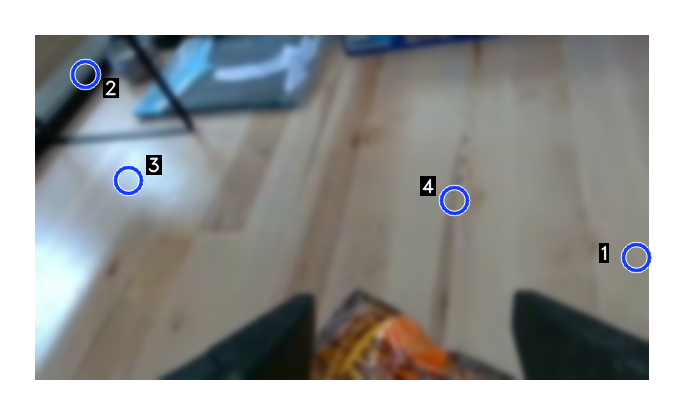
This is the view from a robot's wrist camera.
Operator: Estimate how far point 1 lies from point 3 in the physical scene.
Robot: 462 millimeters
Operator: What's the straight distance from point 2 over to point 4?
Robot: 552 millimeters
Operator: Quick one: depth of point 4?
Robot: 350 millimeters
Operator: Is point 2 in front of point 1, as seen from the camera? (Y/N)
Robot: N
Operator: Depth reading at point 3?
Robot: 489 millimeters
